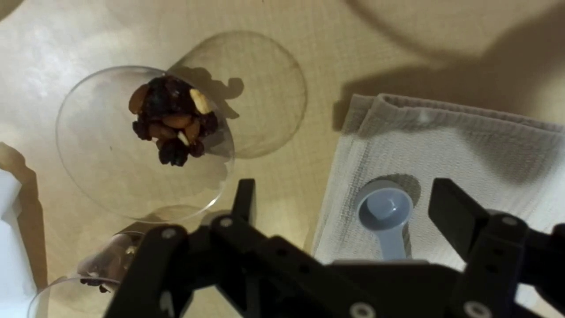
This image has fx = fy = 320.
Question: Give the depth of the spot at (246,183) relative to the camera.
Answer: 14.8 cm.

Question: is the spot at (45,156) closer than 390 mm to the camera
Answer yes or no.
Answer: Yes

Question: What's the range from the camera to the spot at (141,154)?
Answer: Maybe 24.2 cm.

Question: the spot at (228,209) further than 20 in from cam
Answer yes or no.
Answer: No

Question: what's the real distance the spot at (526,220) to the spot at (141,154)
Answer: Looks like 32.1 cm.

